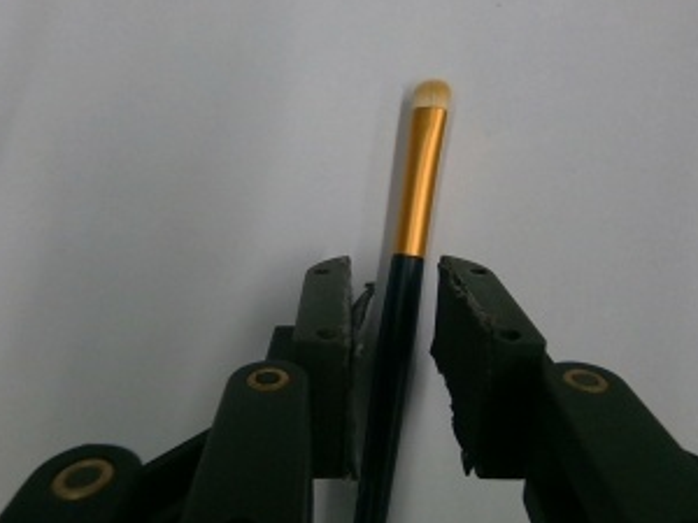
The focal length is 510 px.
[request] Tell me the distance from the viewpoint to the surface at (668, 291). In centimeters, please. Leave out the unit.
[reply] 12.6
[request] What distance is the surface at (540, 47) from the camera at (centimeters)? Leave out the unit.
[reply] 13.2
[request] distance camera the surface at (571, 512)
In centimeters, please. Leave out the unit.
[reply] 6.2
[request] distance from the surface at (571, 512) to the surface at (198, 289) (centimeters)? Leave out the unit.
[reply] 8.7
[request] Compute the norm of the vector from the surface at (608, 38) to the surface at (668, 291). In centimeters, please. Leave out the unit.
[reply] 6.8
[request] How far is the surface at (608, 38) from where the picture was taken (centimeters)? Leave out the unit.
[reply] 13.4
[request] Find the depth of the surface at (126, 393). In centimeters, please. Leave out the unit.
[reply] 11.4
[request] Estimate depth: the surface at (547, 252). In centimeters, please. Leave out the unit.
[reply] 12.5
